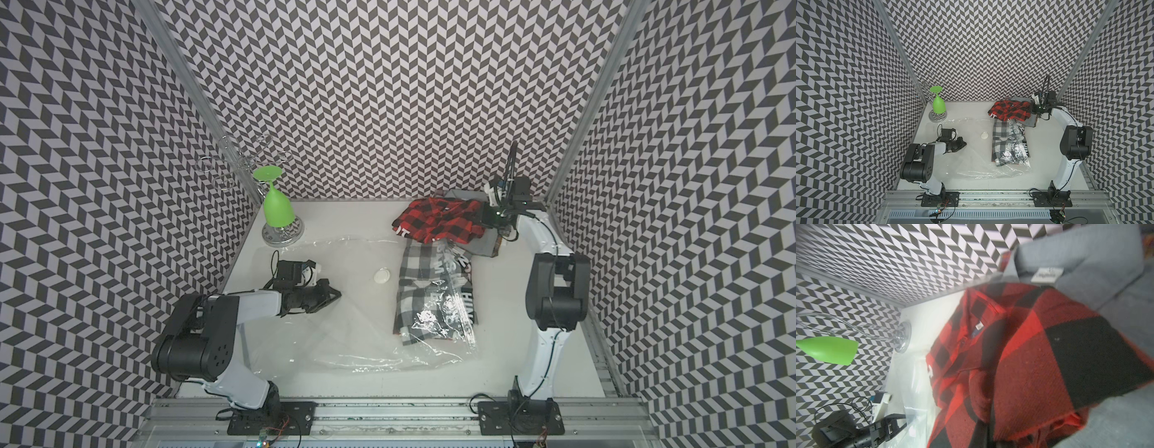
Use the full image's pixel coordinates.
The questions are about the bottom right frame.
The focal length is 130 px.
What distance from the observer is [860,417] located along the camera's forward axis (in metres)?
0.642

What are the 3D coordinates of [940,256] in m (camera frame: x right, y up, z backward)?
(-0.093, 0.187, -0.302)

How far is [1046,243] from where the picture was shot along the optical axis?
15.7cm

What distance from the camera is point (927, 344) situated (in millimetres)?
487

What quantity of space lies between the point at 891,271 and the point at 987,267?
319 millimetres

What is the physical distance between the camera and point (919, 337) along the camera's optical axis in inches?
21.23

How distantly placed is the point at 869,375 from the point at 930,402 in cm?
51.0

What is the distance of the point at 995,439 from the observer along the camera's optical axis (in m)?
0.062

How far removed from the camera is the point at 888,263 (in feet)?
1.176

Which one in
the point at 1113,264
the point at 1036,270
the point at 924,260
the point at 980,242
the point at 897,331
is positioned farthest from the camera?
the point at 897,331

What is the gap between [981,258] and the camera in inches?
11.19

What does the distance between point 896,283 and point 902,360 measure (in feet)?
1.019

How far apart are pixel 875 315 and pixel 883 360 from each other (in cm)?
22.9

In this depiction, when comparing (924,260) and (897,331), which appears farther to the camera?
(897,331)

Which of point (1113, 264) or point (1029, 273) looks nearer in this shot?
point (1113, 264)

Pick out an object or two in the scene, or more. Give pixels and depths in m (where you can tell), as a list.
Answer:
- upturned green wine glass (828, 350)
- grey garment (1086, 263): 0.133 m
- red-and-black plaid shirt (1028, 360)

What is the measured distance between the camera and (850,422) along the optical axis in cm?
38.2

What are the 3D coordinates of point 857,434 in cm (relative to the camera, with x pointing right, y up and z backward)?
(-36.5, -26.8, -37.5)
